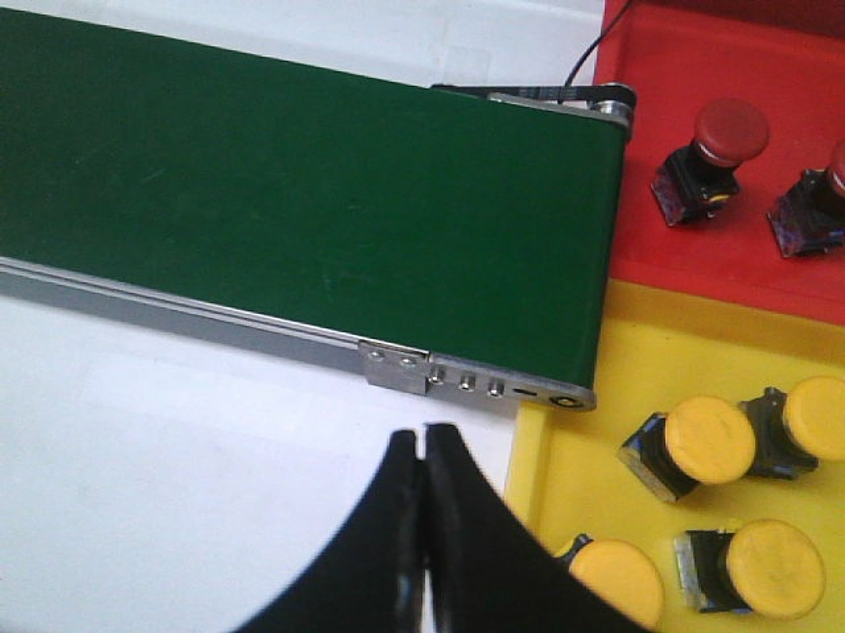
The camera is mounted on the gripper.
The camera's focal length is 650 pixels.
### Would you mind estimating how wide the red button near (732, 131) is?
Roughly 3.6 centimeters.

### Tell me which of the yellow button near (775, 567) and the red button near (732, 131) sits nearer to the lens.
Should be the yellow button.

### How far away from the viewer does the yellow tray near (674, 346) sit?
Roughly 37.4 centimeters from the viewpoint.

